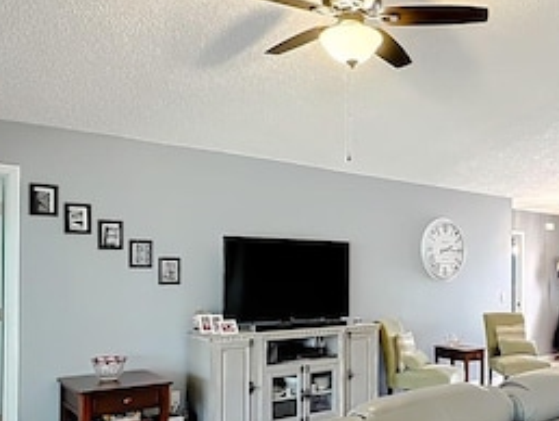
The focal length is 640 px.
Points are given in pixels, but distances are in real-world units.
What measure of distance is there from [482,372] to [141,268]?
3.80 metres

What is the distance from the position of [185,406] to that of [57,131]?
224cm

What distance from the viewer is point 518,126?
5258 millimetres

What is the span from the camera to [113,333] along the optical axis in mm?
5063

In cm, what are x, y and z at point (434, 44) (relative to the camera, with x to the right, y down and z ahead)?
(96, -100, 388)

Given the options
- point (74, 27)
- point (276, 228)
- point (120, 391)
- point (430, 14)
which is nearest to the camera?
point (430, 14)

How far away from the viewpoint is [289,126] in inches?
203

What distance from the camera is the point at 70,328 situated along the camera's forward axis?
4922 millimetres

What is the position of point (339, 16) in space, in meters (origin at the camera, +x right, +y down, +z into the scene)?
(0.26, -0.78, 2.70)

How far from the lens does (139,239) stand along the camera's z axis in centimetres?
523

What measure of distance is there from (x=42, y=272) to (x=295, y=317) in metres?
1.95

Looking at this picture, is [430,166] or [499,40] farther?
[430,166]

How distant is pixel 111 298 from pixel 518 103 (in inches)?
134

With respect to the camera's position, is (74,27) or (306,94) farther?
(306,94)

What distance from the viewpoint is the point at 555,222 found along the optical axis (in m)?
9.81

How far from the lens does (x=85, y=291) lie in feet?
16.4

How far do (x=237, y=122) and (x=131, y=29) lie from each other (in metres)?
1.41

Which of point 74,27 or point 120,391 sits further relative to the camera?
point 120,391

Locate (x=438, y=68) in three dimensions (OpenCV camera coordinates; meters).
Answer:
(1.07, -0.93, 4.21)

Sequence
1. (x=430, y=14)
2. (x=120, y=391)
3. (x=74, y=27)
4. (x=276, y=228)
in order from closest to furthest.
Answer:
(x=430, y=14) < (x=74, y=27) < (x=120, y=391) < (x=276, y=228)

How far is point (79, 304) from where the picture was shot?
496 centimetres

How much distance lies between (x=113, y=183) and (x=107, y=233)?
0.37m

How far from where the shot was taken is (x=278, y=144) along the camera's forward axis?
18.0 feet
